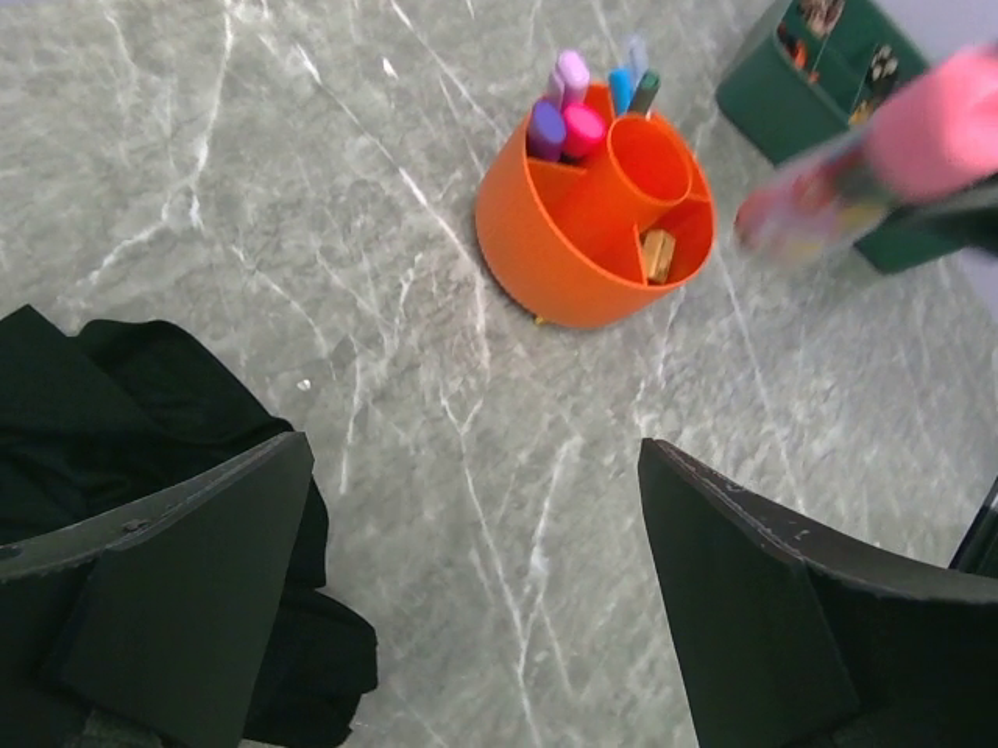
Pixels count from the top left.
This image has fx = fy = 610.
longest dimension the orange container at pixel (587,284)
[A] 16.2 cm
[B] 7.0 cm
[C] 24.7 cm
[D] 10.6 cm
[A]
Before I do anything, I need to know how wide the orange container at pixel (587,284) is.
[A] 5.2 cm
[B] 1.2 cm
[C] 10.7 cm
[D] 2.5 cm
[C]
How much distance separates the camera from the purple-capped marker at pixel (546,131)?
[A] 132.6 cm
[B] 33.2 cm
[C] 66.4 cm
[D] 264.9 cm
[B]
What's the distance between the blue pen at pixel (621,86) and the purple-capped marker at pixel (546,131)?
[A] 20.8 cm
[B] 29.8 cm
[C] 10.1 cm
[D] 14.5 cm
[C]
